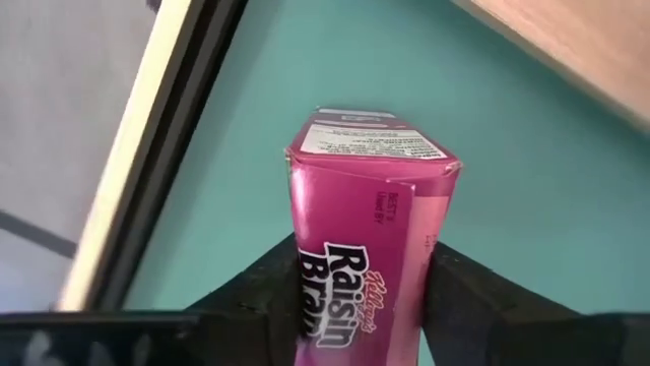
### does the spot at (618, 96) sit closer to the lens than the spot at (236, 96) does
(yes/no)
Yes

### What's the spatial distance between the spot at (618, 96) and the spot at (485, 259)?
Approx. 4.4 inches

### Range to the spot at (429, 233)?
Approx. 2.9 inches

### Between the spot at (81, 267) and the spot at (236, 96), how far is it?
Approx. 5.9 inches

